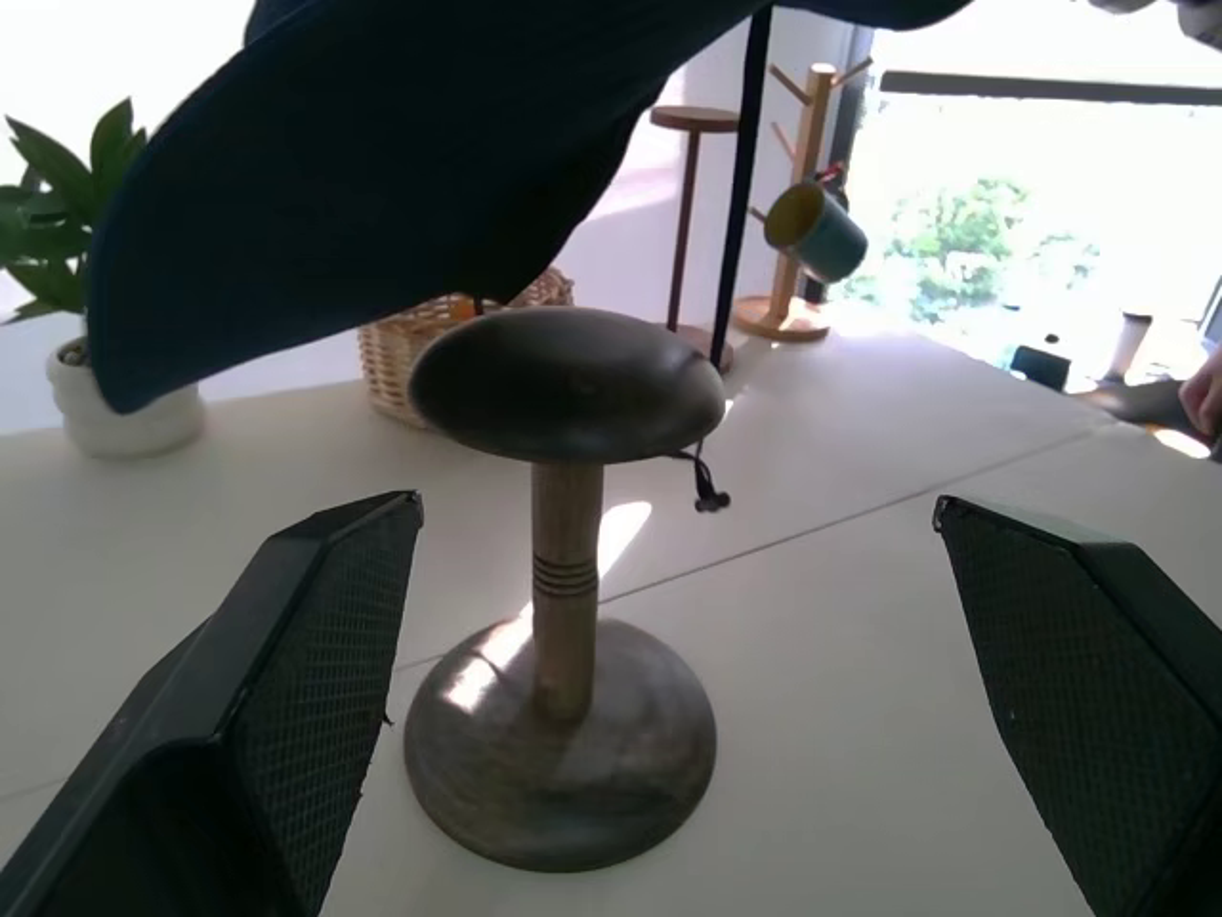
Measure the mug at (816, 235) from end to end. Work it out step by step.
Actual size ≈ 11.2 cm
Opposite edges: (779, 198), (853, 272)
Apparent size = √((853 - 779)² + (272 - 198)²) = 105 px
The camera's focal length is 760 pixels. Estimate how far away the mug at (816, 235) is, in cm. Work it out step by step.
Distance = focal length · actual size / apparent size = 760 · 11.2 / 105 = 81.1 cm
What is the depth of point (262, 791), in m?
0.06
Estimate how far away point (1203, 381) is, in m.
0.81
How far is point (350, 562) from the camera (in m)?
0.08
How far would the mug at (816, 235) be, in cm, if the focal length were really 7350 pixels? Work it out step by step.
Distance = focal length · actual size / apparent size = 7350 · 11.2 / 105 = 784.0 cm
